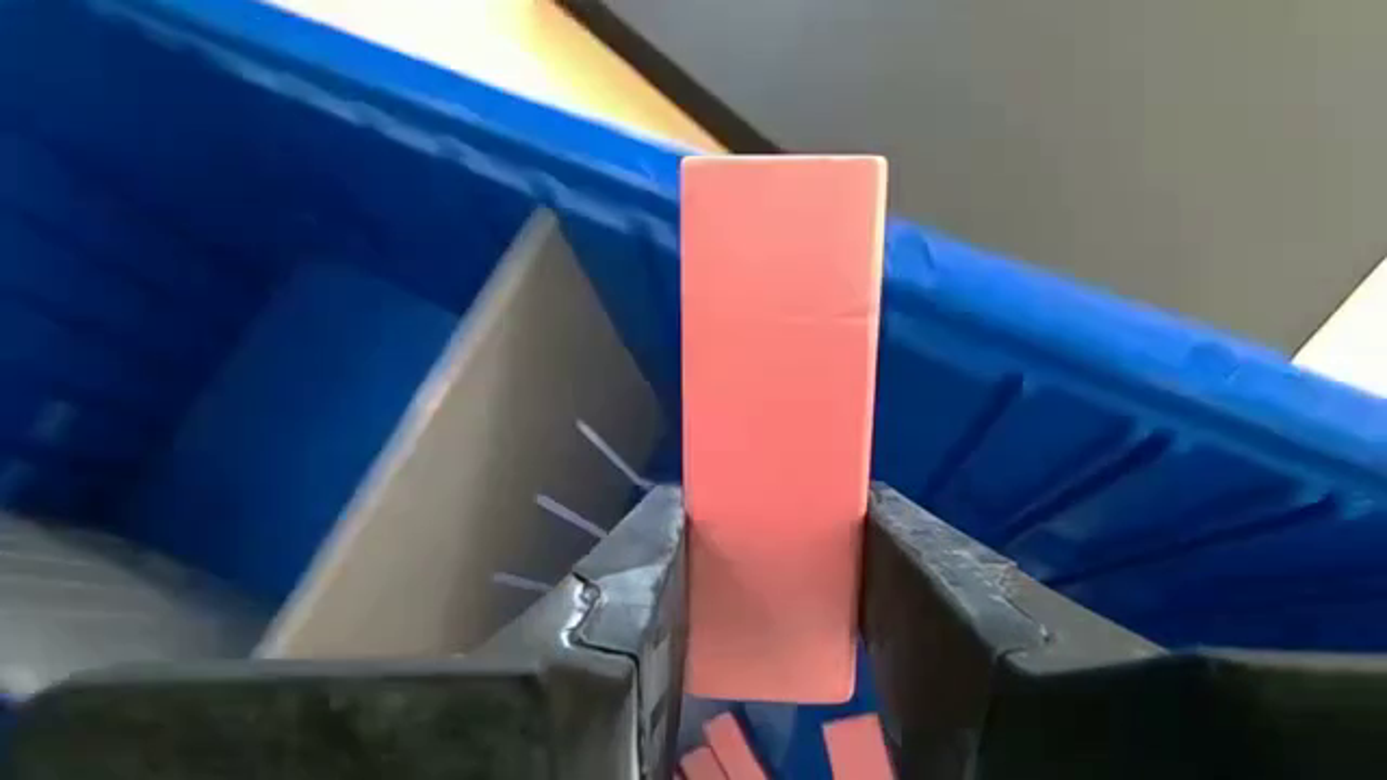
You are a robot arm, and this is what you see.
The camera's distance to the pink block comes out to 9 centimeters.
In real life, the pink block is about 8 centimeters long.
